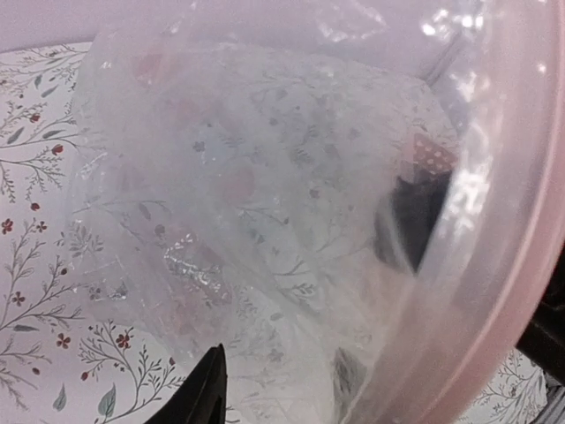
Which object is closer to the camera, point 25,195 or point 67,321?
point 67,321

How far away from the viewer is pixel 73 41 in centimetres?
36.7

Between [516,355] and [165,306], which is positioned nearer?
[165,306]

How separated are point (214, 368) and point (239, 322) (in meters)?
0.188

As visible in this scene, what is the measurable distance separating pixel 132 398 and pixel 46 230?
17.9 cm

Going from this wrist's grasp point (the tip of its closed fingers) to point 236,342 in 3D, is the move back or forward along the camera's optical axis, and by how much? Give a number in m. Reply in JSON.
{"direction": "forward", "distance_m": 0.158}

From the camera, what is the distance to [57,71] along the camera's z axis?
32.5 cm

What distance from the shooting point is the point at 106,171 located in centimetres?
29.3

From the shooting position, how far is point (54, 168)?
265 mm

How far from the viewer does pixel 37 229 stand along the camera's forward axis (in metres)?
0.232

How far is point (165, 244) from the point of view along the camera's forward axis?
279 millimetres

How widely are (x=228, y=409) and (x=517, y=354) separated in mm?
422

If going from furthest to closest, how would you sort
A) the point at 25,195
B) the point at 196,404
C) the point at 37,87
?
the point at 37,87
the point at 25,195
the point at 196,404

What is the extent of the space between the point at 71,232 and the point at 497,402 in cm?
55.6

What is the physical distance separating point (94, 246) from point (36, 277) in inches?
2.67

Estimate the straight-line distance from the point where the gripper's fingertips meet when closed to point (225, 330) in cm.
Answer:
17.9

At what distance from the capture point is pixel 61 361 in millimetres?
189

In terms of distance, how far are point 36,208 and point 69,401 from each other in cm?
19.1

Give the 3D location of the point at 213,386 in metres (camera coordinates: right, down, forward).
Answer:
(-0.020, 0.054, 0.078)

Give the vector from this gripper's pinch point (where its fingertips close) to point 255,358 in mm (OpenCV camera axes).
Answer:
(-22, 84, 155)

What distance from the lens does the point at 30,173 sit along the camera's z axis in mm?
253

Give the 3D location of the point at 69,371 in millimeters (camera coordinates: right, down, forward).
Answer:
(-180, 140, 188)

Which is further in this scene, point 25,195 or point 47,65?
point 47,65

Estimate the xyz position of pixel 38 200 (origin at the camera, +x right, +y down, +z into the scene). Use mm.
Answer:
(-252, -8, 245)

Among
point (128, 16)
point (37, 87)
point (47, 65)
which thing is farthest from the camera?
point (128, 16)

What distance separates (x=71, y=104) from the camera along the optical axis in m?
0.308

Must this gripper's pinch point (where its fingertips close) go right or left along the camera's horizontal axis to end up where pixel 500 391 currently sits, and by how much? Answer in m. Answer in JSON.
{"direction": "right", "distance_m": 0.305}
